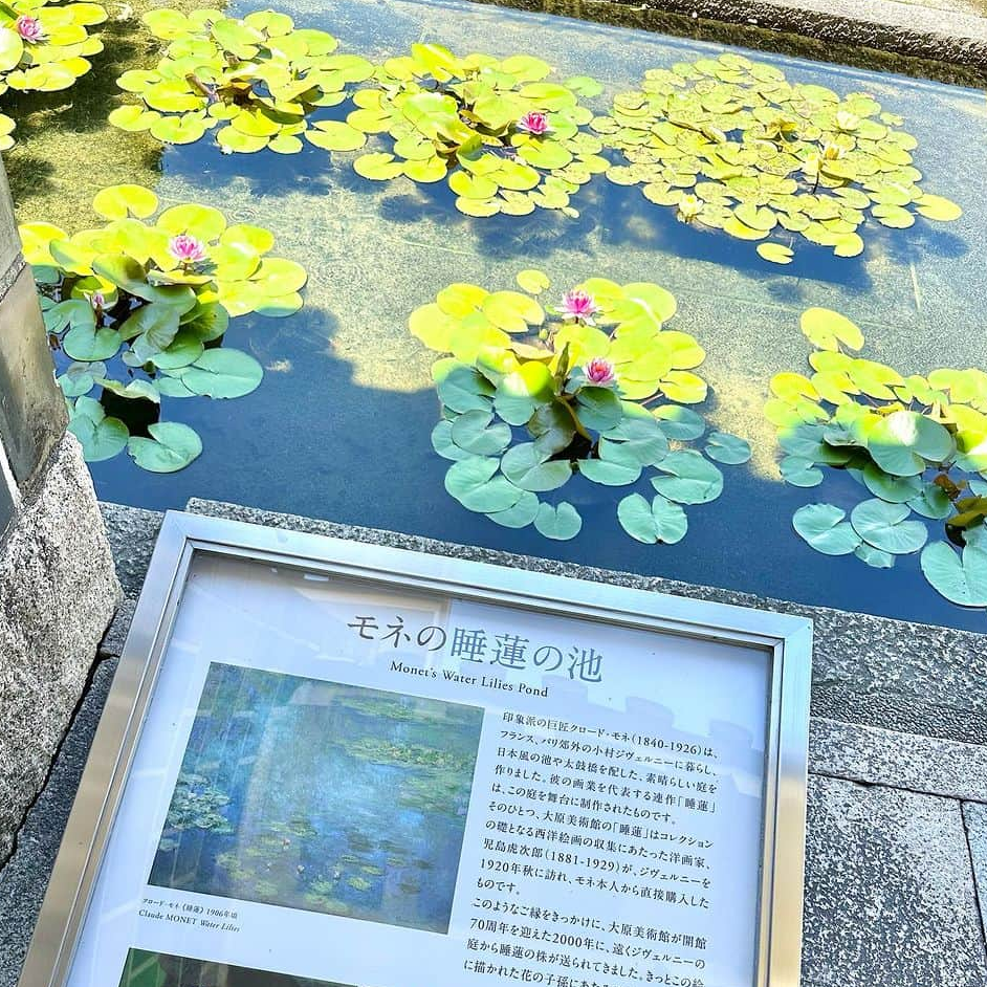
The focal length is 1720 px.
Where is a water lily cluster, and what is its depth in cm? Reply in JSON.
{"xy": [767, 155], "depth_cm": 439.0}
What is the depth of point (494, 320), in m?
3.620
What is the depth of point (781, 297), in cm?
389.7
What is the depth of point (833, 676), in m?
2.777
